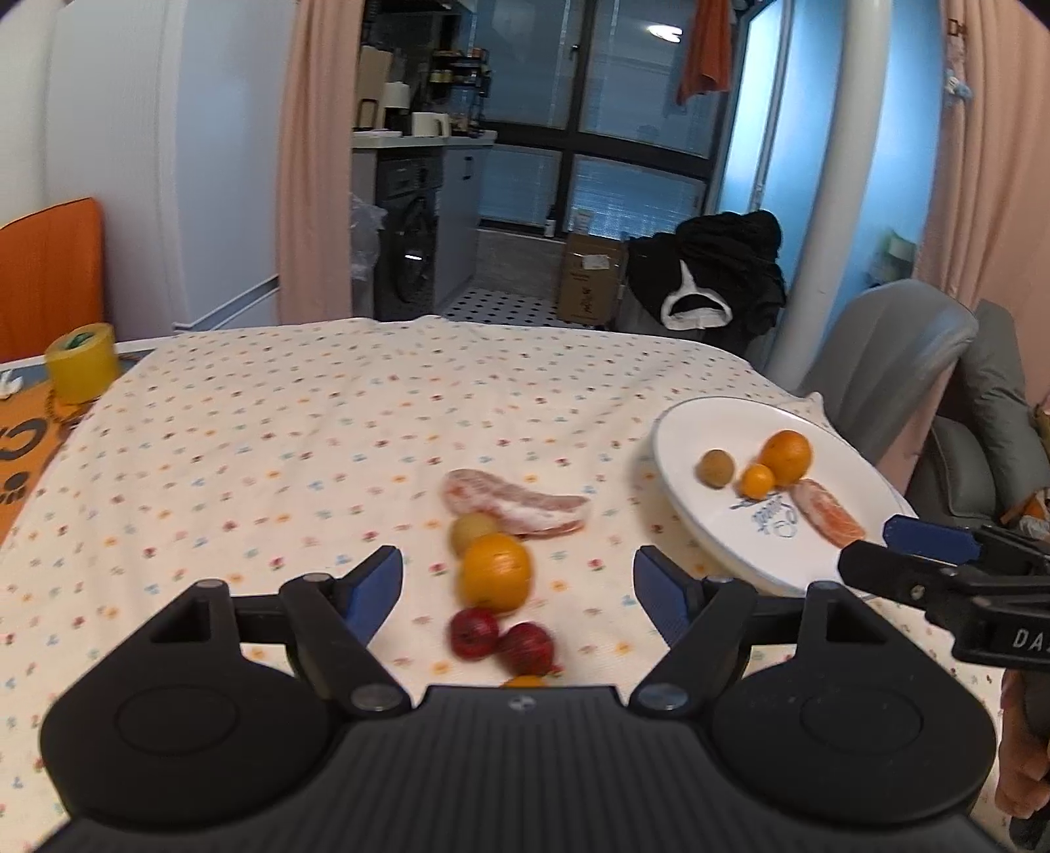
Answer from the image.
Q: After exchanging the positions of the small greenish-brown fruit located at [716, 469] and the small round orange citrus fruit located at [497, 563], would the camera see the small round orange citrus fruit located at [497, 563] as the nearer of the two?
A: No.
Q: If the small round orange citrus fruit located at [497, 563] and the small greenish-brown fruit located at [716, 469] swapped places, which one would move leftward in the picture, the small greenish-brown fruit located at [716, 469] or the small round orange citrus fruit located at [497, 563]?
A: The small greenish-brown fruit.
Q: If this photo were flipped top-to-bottom, would the yellow-green fruit located at [472, 525] appear to the left or right of the small greenish-brown fruit located at [716, 469]?
A: Left.
Q: One statement says the white plate located at [763, 543] is right of the image centre; another says it is left. Which should be accepted, the first or the second?
A: The first.
